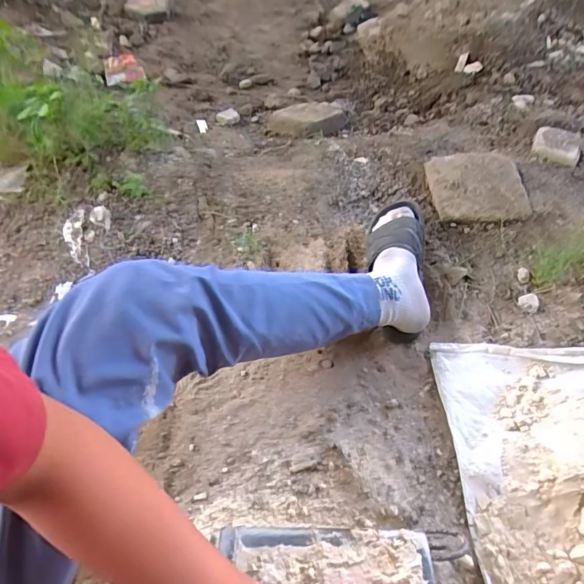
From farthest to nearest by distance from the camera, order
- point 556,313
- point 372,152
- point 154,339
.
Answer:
1. point 372,152
2. point 556,313
3. point 154,339

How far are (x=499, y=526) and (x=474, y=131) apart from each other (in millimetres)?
1035

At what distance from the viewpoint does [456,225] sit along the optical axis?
3.005 feet

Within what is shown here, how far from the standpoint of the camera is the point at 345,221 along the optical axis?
94.8cm

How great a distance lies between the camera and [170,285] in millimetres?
489

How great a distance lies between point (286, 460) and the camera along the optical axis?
2.138 feet

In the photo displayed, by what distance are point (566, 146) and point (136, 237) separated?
1.048m

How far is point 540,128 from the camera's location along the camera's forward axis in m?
1.116

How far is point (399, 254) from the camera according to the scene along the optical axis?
75.6 cm

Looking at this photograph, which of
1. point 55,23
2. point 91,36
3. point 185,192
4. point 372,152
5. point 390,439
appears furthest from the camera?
point 55,23

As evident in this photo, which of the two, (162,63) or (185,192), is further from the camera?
(162,63)

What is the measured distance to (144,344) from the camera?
17.47 inches

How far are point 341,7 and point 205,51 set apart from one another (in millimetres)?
872

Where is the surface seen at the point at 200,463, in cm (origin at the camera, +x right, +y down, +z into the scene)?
(-14.2, 26.6, 65.2)

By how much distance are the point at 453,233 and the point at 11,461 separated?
87.2cm

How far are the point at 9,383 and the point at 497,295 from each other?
813mm

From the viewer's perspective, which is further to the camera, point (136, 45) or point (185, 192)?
point (136, 45)

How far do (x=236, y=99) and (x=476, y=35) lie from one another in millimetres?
934

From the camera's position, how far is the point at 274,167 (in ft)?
3.609

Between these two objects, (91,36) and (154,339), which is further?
(91,36)

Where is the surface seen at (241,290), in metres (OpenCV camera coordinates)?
(-0.067, -0.001, 0.558)

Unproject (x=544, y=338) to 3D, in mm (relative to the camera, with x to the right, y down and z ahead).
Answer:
(464, 85, 770)

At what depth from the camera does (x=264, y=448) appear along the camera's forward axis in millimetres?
665
